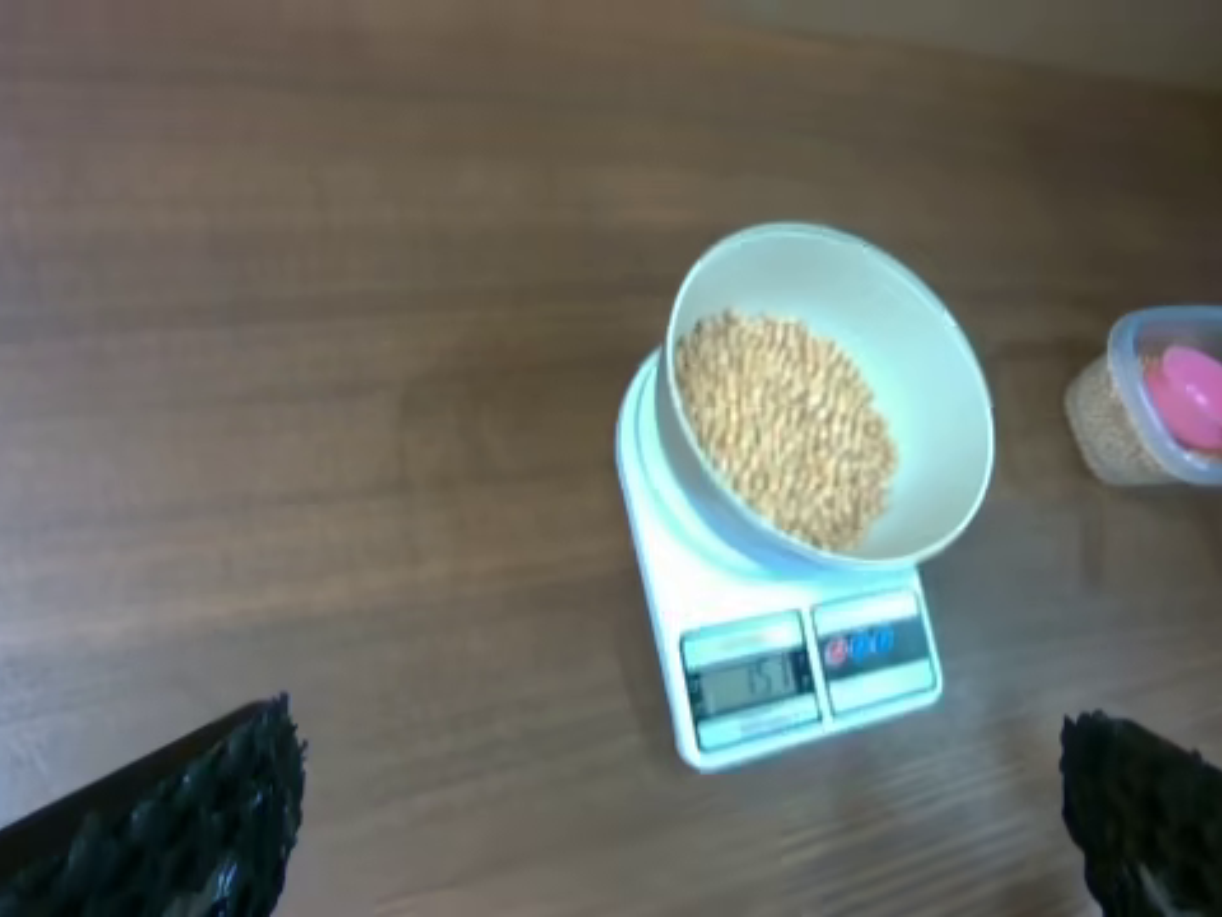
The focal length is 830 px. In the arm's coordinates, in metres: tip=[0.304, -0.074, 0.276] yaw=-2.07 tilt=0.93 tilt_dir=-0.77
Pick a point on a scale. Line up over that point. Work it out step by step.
Scale: at (798, 650)
Where the gripper would land: (464, 812)
Offset right in the picture ≈ 0.149 m
Offset up in the picture ≈ 0.076 m
Picture right, in the arm's axes = (cos(yaw), sin(yaw)) = (cos(-2.07), sin(-2.07)) = (-0.479, -0.878)
Picture up, in the arm's axes = (-sin(yaw), cos(yaw)) = (0.878, -0.479)
Move = offset right · picture right + offset up · picture up = 0.149 · (-0.479, -0.878) + 0.076 · (0.878, -0.479) = (-0.005, -0.167) m
Goal = tip + move = (0.304, -0.074) + (-0.005, -0.167) = (0.299, -0.241) m
Length of the move = √((-0.005)² + (-0.167)²) = 0.167 m
Lined up to begin with (within 0.02 m)? 0.167 ≥ 0.02, so no
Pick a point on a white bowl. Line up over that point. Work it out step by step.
White bowl: at (805, 271)
Where the gripper would land: (464, 812)
Offset right in the picture ≈ 0.128 m
Offset up in the picture ≈ 0.252 m
Picture right, in the arm's axes = (cos(yaw), sin(yaw)) = (cos(-2.07), sin(-2.07)) = (-0.479, -0.878)
Picture up, in the arm's axes = (-sin(yaw), cos(yaw)) = (0.878, -0.479)
Move = offset right · picture right + offset up · picture up = 0.128 · (-0.479, -0.878) + 0.252 · (0.878, -0.479) = (0.160, -0.233) m
Goal = tip + move = (0.304, -0.074) + (0.160, -0.233) = (0.464, -0.307) m
Length of the move = √(0.160² + (-0.233)²) = 0.283 m
Lined up to begin with (within 0.02 m)? 0.283 ≥ 0.02, so no
